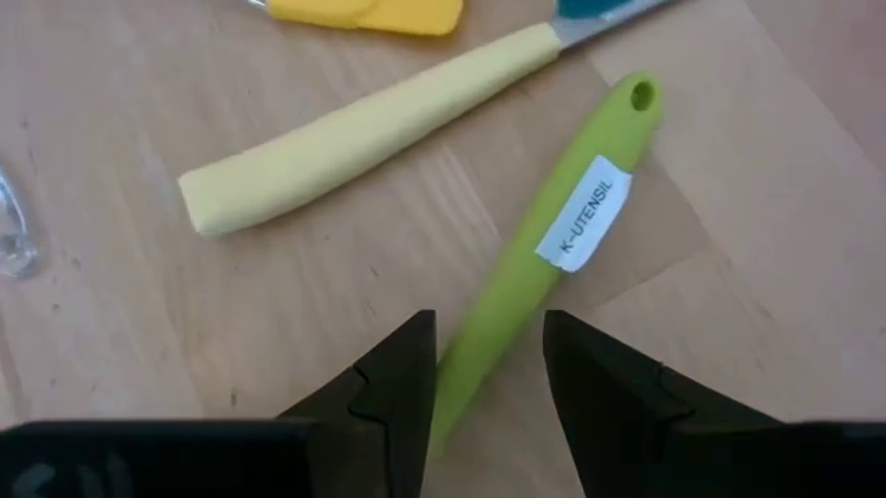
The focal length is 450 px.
If the green spoon at <533, 277> were spun around to face directly away from the cream-handled knife at <363, 134>, which side of the picture would it be facing, left or right? Right.
To make the green spoon at <533, 277>'s bounding box enclose the cream-handled knife at <363, 134> as well, do you extend it on the left or right side? Left.
